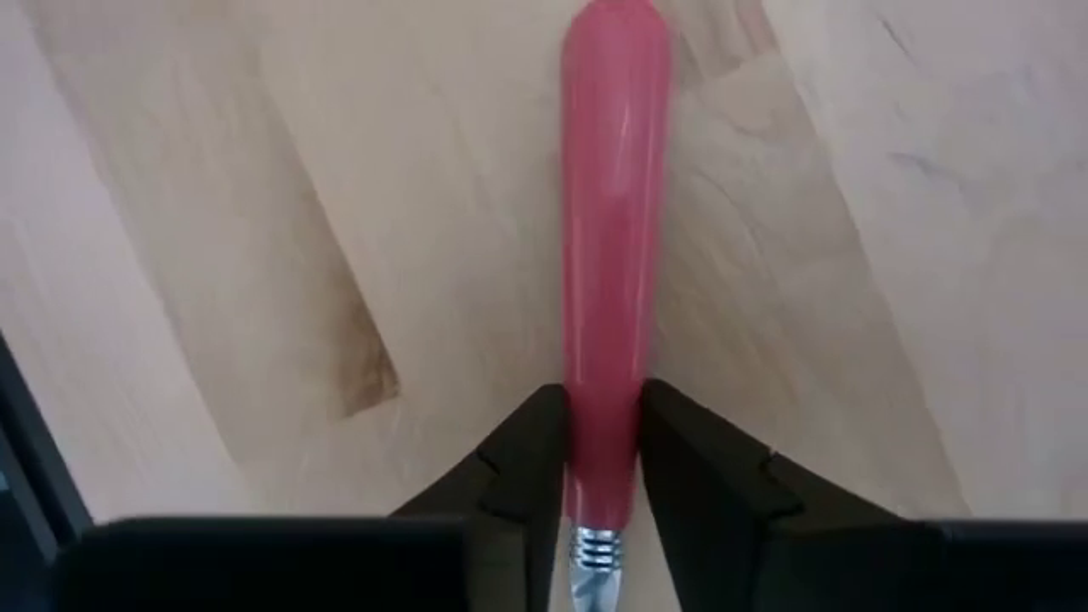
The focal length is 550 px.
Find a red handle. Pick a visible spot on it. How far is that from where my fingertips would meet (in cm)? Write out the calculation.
Where the fingertips would meet: pixel (601, 402), depth ~ 10.9 cm
Red handle: pixel (617, 36), depth ~ 7.9 cm
Forward = object depth - fingertip depth = 7.9 - 10.9 = -3.0 cm
Right of the fingertips ~ 0.0 cm
Down from the fingertips ~ -5.8 cm
Distance = sqrt(forward**2 + right**2 + down**2) = sqrt((-3.0)**2 + 0.0**2 + (-5.8)**2) = 6.5 cm
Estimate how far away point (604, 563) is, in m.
0.097
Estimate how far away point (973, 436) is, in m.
0.086
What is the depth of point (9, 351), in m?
0.097
